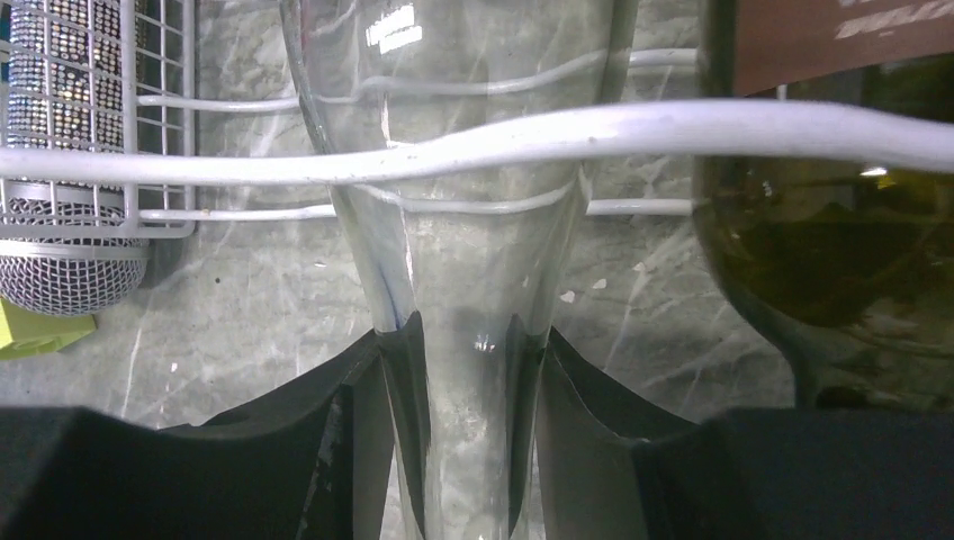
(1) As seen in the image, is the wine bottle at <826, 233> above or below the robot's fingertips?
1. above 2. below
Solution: 1
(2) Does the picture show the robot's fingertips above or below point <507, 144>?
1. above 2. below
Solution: 2
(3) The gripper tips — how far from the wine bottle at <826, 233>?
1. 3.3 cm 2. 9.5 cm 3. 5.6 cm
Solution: 2
